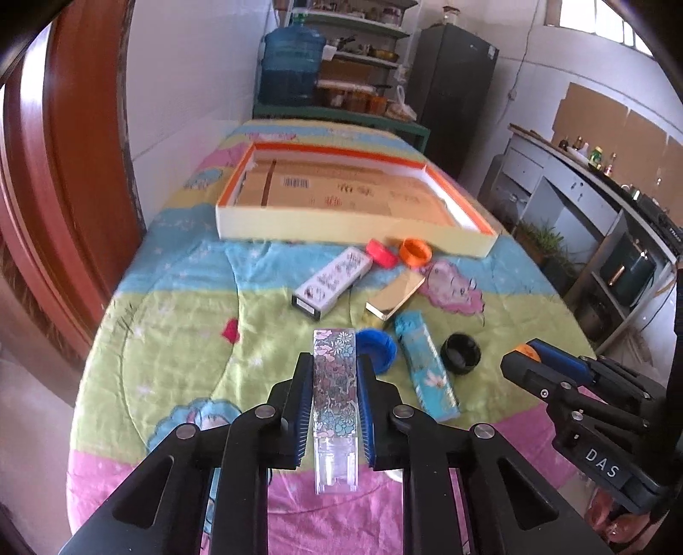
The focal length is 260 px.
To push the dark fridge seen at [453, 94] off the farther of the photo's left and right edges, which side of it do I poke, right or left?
Right.

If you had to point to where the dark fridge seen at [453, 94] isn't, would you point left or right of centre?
Left.

